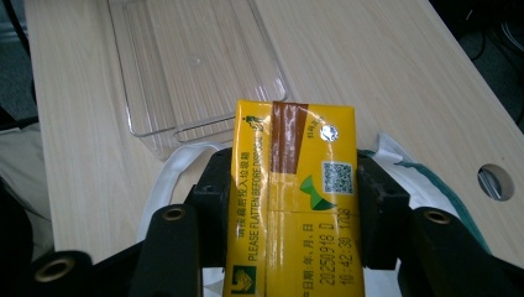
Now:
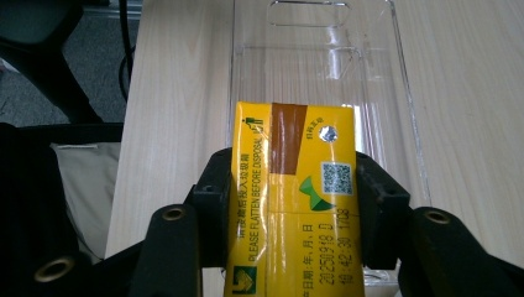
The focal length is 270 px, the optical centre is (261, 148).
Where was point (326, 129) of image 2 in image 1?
moved
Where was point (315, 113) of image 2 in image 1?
moved
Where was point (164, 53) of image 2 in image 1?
[56, 21]
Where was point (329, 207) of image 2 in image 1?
moved
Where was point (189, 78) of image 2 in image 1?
[85, 35]
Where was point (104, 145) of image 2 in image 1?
[25, 126]
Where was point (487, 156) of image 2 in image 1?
[333, 40]
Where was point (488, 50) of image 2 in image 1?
out of view
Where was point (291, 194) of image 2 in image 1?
moved
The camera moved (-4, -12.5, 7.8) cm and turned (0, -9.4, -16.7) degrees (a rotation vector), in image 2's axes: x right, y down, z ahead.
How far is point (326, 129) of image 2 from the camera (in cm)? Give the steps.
Match in image 1: it moved, so can't triangulate
Depth: about 7.5 cm
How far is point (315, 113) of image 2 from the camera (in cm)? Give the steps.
Match in image 1: it moved, so can't triangulate
Depth: about 7.6 cm
